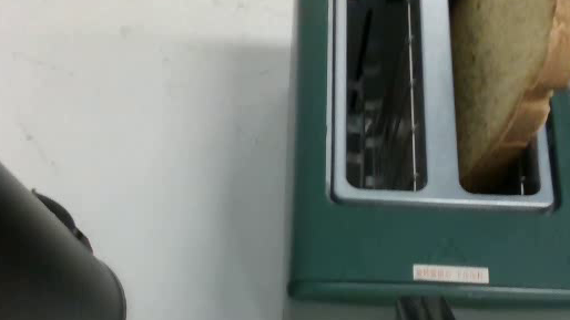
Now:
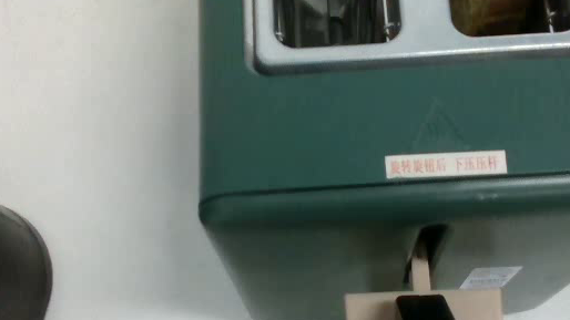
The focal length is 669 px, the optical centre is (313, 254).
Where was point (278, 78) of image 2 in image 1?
[346, 206]
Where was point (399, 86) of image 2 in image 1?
[424, 220]
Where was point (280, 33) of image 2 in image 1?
[349, 177]
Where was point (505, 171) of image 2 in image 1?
[487, 281]
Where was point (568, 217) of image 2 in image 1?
[525, 314]
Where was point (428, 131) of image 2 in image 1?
[441, 251]
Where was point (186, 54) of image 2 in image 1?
[242, 148]
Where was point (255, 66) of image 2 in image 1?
[331, 196]
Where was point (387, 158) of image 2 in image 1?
[414, 266]
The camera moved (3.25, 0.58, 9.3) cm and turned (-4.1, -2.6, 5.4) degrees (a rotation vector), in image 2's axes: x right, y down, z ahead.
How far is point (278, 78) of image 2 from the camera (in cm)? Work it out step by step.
Match in image 1: (346, 206)
Lens distortion: small
With the camera's turn undone = (346, 206) rotated by (4.1, 2.6, -5.4) degrees = (370, 153)
Disparity in x = 370 - 278 = 92 px
Pixels from centre = 370 - 313 = 57 px
Depth = (focal length * move right - pixels from centre * move ahead) / disparity = (669 * 3.25 - 57 * 9.3) / 92 = (2174.25 - 530.1) / 92 = 1644.15 / 92 = 17.9 cm
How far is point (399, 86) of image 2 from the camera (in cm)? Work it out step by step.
Match in image 1: (424, 220)
Lens distortion: small
With the camera's turn undone = (424, 220) rotated by (4.1, 2.6, -5.4) degrees = (450, 159)
Disparity in y = 159 - 86 = 73 px
Pixels from centre = 159 - 254 = -95 px
Depth = (focal length * move down - pixels from centre * move ahead) / disparity = (669 * 0.58 - (-95) * 9.3) / 73 = (388.02 - (-883.5)) / 73 = 1271.52 / 73 = 17.4 cm
